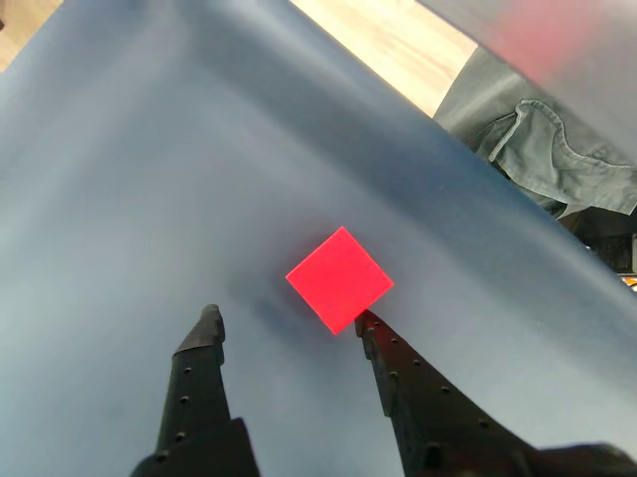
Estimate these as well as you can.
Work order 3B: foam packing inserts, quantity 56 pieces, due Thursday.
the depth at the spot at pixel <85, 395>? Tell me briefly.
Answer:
About 15.6 cm.
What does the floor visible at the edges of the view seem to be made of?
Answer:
The floor seems to be made of light-coloured wood.
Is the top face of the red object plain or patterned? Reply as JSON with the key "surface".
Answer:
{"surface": "plain"}
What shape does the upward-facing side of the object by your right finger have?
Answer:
It looks like a square.
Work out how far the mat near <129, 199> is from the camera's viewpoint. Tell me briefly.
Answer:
14.6 cm from the camera.
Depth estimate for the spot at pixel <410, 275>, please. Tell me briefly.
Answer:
Depth: 13.6 cm.
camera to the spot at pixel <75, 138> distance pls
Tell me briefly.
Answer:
The camera is 14.6 cm from the spot at pixel <75, 138>.
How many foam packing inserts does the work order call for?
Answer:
The work order calls for 56 pieces.
